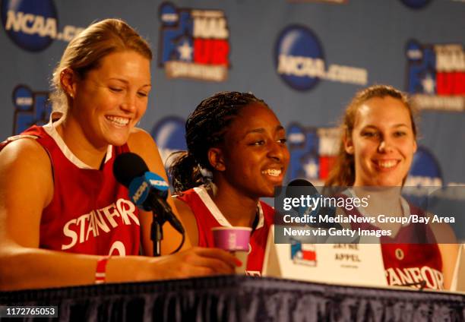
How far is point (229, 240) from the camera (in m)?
4.561
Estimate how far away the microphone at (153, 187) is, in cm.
459.5
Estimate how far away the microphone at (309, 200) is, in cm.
486.0
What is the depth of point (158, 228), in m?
4.610
